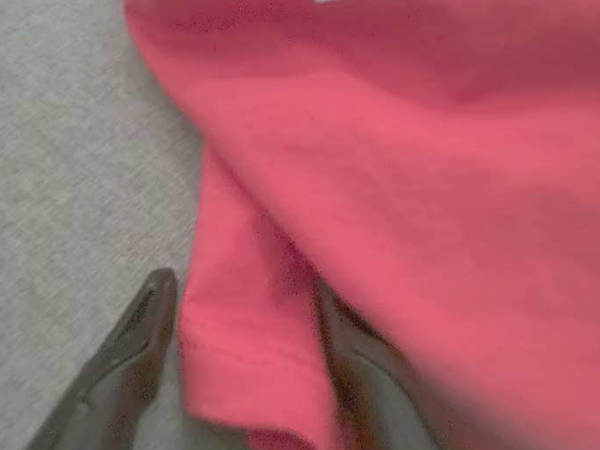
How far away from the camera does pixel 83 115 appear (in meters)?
0.12

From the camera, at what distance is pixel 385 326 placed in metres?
0.08

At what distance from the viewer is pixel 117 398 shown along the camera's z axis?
0.223 feet

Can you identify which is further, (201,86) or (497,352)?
(201,86)

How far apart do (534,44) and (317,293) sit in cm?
6.5

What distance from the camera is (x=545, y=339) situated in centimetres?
7.7

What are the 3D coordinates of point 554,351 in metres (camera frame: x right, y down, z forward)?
(0.042, 0.021, 0.076)

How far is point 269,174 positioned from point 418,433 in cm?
5.6

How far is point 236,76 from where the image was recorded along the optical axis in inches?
4.21

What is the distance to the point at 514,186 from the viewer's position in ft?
0.28

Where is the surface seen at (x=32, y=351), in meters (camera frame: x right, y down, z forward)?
(-0.057, 0.027, 0.083)

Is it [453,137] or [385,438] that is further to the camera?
[453,137]

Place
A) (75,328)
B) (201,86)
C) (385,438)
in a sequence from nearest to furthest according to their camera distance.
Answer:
(385,438), (75,328), (201,86)

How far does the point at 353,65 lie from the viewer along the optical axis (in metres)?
0.10

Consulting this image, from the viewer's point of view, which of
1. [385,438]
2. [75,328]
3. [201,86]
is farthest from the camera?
[201,86]

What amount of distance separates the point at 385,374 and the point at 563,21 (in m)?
0.08

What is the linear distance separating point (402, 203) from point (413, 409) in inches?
1.46

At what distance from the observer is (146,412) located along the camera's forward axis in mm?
78

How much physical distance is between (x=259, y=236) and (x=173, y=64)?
0.06 m

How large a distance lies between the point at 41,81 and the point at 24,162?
0.115 ft

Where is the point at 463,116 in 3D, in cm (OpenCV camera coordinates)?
(3.4, -2.3, 9.7)

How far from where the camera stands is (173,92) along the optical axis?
0.364ft

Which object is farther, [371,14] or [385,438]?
[371,14]
